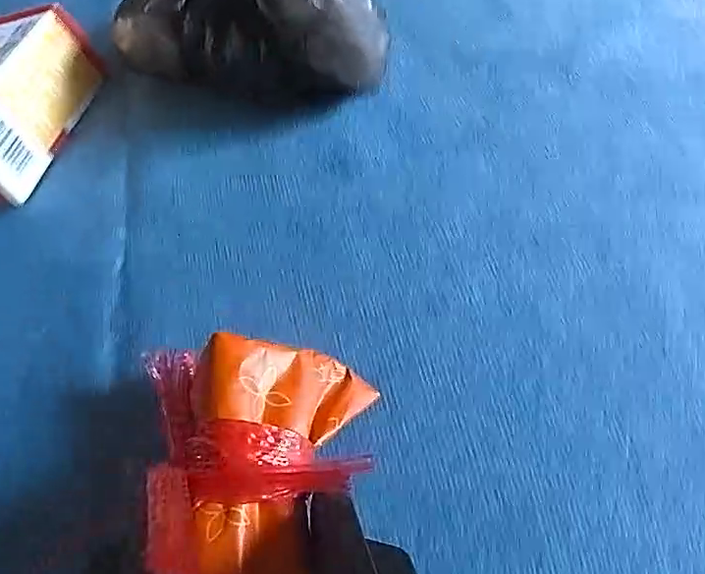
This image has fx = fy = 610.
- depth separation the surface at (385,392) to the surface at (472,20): 7 cm
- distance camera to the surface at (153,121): 22 cm
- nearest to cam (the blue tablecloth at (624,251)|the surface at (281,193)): the blue tablecloth at (624,251)
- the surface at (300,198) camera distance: 18 cm
